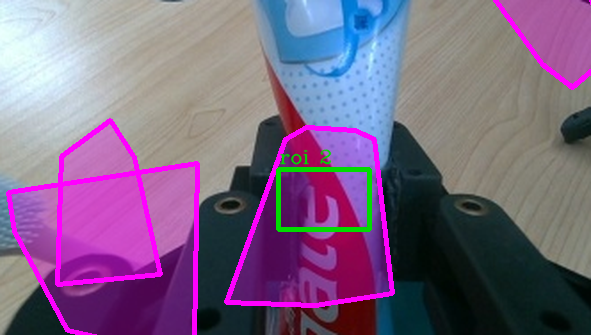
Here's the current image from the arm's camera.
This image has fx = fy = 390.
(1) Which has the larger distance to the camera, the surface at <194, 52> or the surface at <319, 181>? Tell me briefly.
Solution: It's the surface at <194, 52>.
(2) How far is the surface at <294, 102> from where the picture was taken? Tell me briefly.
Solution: Estimated at 8.3 centimeters.
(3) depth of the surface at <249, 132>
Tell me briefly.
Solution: Maybe 25.3 centimeters.
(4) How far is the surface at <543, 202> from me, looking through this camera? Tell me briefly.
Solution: The depth is 23.9 centimeters.
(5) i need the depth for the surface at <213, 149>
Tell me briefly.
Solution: Roughly 24.5 centimeters from the viewpoint.
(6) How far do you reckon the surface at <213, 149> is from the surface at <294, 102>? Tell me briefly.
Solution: About 17.0 centimeters.
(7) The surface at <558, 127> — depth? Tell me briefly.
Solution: That's 27.3 centimeters.
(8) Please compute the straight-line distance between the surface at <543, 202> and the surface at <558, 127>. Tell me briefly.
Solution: About 7.0 centimeters, straight-line.
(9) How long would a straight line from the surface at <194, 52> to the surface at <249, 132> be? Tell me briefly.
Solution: Roughly 8.6 centimeters.
